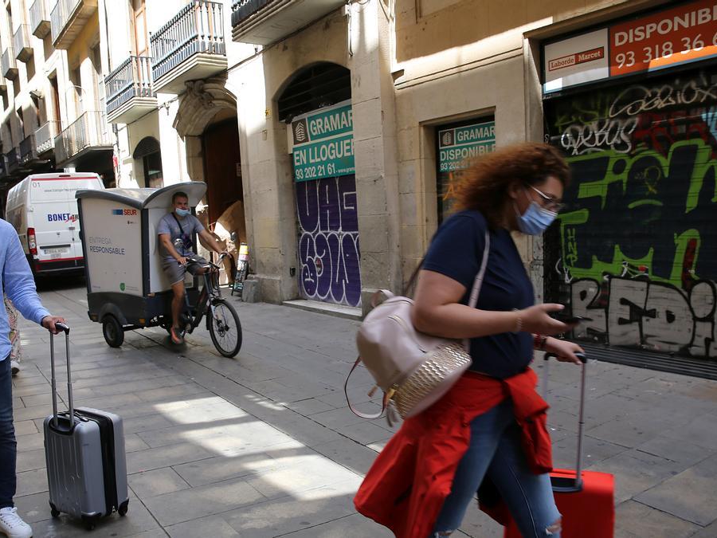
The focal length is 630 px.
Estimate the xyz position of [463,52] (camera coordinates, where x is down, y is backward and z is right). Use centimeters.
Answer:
(-253, -737, 122)

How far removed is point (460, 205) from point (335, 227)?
8.02m

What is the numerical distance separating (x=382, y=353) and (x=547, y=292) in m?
5.58

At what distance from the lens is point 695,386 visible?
17.2 feet

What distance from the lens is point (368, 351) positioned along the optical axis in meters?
1.90

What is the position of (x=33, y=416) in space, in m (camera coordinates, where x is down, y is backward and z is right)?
(1.22, -5.19, -2.69)

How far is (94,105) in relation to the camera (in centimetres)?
2082

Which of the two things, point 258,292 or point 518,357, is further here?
point 258,292

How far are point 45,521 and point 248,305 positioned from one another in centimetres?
775

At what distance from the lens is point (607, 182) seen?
247 inches

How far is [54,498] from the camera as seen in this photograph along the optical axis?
328cm

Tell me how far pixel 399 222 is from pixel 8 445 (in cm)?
610

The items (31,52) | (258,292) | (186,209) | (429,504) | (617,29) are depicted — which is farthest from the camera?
(31,52)

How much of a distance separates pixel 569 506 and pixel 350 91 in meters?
8.04

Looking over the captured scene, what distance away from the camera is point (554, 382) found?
554 centimetres

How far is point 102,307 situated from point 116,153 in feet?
41.0

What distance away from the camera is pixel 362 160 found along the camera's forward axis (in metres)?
8.84

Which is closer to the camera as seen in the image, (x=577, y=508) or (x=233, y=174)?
(x=577, y=508)

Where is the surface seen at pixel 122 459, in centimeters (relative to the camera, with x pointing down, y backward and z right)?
(98, -324, -122)

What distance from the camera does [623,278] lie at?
245 inches

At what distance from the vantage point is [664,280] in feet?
19.2

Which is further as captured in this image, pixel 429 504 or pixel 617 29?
pixel 617 29

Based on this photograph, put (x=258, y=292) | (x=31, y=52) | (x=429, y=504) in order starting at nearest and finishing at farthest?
(x=429, y=504) → (x=258, y=292) → (x=31, y=52)
